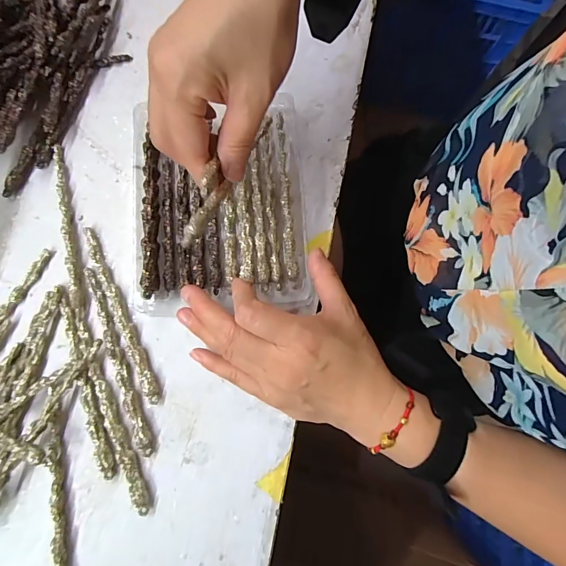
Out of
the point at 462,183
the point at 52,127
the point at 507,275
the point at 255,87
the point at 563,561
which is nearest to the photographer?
the point at 255,87

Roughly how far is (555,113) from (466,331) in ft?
0.507

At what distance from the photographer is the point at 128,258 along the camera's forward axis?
321 mm

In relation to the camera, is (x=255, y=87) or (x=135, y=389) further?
(x=135, y=389)

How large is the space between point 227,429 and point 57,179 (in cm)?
26.0

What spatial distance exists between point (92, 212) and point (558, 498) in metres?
0.415

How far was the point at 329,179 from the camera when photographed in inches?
13.03

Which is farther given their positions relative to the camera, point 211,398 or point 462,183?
point 211,398

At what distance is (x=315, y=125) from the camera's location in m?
0.336

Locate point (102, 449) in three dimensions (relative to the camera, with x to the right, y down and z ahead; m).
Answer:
(-0.138, 0.126, 0.294)

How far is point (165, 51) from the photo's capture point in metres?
0.183

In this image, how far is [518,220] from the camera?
205mm

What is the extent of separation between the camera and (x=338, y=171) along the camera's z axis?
33.1 cm

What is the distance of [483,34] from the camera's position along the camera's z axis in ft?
2.625

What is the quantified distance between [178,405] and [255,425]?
0.208 ft

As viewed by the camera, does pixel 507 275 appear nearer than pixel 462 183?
Yes

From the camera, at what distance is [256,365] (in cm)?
27.4

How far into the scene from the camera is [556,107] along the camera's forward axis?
0.180 m

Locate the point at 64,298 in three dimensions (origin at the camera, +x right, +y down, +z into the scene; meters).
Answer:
(-0.181, 0.012, 0.310)

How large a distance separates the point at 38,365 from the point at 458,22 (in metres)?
1.040

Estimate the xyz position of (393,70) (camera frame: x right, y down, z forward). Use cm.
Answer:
(30.0, -58.4, 100.1)

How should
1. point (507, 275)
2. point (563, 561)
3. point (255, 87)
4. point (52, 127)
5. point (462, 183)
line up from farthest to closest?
point (52, 127)
point (563, 561)
point (462, 183)
point (507, 275)
point (255, 87)

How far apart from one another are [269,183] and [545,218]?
19.9cm
